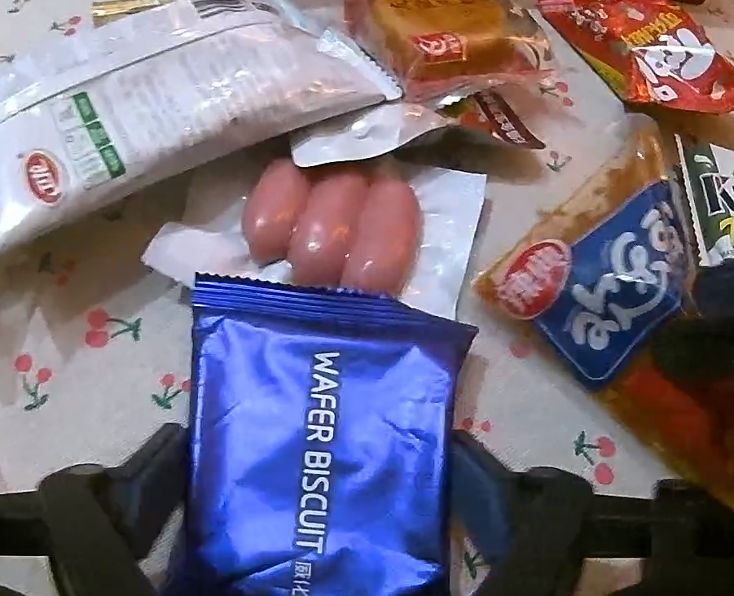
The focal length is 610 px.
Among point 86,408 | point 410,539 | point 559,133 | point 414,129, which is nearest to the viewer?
point 410,539

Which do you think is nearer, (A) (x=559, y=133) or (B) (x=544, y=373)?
(B) (x=544, y=373)

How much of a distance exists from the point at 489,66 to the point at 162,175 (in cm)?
11.9

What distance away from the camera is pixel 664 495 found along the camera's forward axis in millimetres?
92

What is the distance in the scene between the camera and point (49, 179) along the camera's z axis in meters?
0.143

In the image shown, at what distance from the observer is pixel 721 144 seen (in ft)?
0.759

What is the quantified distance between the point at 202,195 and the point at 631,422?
0.149 meters

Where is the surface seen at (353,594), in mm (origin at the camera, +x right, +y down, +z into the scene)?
(-2, 69, 130)

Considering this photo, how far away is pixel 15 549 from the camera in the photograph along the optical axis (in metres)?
0.082

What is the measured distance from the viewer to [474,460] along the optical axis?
128 millimetres

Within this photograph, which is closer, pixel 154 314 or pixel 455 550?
pixel 455 550

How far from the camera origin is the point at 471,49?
198mm

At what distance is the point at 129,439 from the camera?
0.514 ft

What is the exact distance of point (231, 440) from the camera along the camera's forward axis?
0.141 meters

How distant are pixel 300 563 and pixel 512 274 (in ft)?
0.323

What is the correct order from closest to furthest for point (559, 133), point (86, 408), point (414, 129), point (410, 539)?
1. point (410, 539)
2. point (86, 408)
3. point (414, 129)
4. point (559, 133)

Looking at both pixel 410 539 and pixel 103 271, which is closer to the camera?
pixel 410 539

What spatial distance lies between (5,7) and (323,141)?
194mm

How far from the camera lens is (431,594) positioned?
0.436ft

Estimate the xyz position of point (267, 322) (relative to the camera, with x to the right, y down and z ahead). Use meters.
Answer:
(-0.025, 0.006, 0.153)

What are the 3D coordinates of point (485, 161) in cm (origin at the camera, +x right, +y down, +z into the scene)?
(4.3, -4.9, 21.2)

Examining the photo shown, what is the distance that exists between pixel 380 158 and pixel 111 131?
8.6cm

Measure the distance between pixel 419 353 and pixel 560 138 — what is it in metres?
0.119
